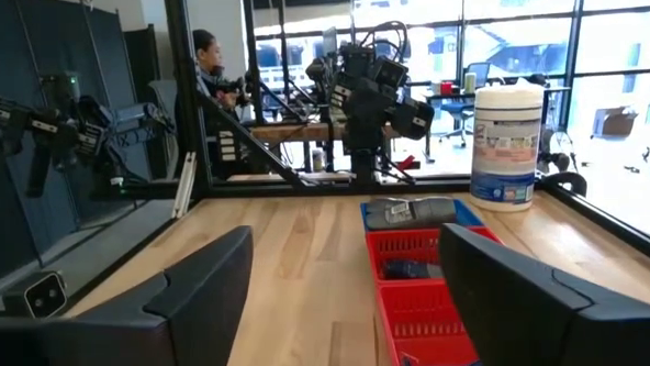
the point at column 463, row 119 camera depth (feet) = 13.7
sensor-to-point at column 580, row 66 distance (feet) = 12.5
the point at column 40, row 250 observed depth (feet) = 7.7
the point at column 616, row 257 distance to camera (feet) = 1.5
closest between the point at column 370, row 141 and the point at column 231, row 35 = point at column 370, row 141
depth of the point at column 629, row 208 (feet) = 8.7
